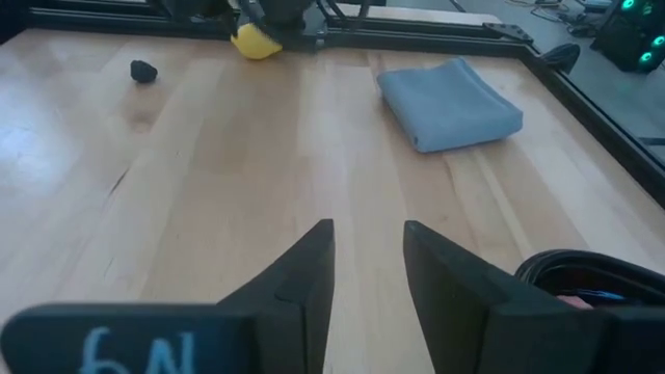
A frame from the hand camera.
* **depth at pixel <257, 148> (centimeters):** 32.0
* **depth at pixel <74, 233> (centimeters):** 23.9
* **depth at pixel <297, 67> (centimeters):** 43.8
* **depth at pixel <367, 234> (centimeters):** 26.0
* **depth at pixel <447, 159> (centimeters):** 33.1
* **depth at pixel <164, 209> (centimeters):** 26.1
